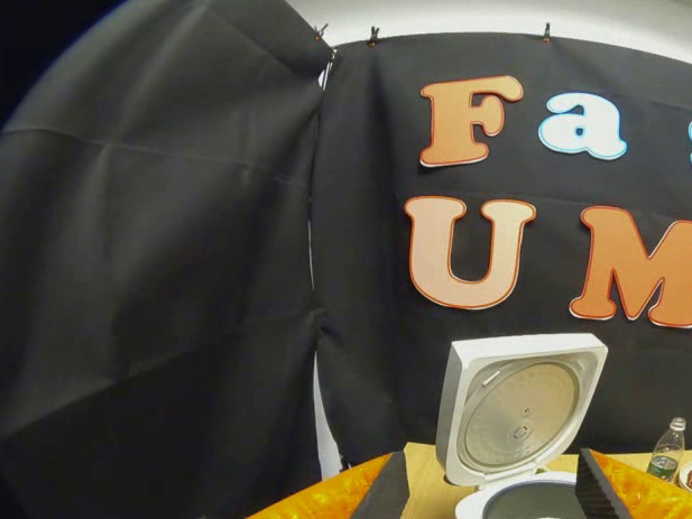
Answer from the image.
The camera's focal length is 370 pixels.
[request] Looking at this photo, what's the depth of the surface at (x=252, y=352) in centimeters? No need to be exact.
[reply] around 78 centimeters
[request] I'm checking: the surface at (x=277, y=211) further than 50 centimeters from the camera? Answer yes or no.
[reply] yes
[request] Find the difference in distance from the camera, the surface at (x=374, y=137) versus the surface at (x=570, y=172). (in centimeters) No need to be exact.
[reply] around 25 centimeters
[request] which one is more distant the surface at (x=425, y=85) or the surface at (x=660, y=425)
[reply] the surface at (x=425, y=85)
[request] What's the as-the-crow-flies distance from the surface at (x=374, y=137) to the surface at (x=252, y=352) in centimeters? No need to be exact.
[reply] around 70 centimeters
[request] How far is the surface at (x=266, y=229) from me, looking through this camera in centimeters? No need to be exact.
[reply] around 85 centimeters
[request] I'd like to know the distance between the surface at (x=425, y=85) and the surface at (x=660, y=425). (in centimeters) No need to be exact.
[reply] around 126 centimeters
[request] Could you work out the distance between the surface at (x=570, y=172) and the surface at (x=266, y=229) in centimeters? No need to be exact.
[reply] around 74 centimeters
